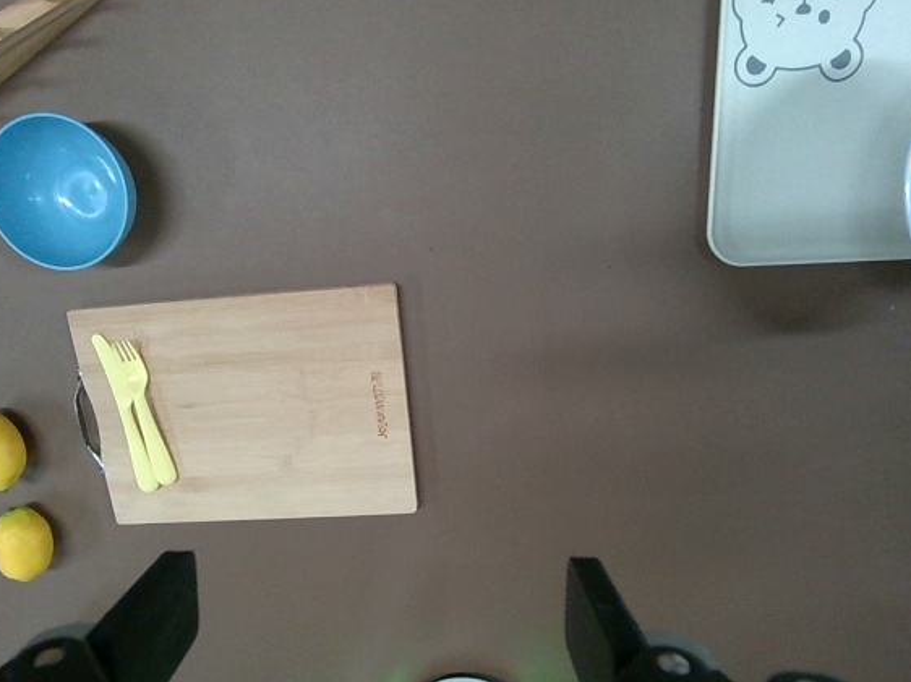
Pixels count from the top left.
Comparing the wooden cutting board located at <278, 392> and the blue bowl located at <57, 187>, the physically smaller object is the blue bowl.
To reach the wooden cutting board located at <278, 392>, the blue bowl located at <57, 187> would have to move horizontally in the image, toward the right.
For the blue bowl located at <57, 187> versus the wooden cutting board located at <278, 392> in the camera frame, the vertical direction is up.
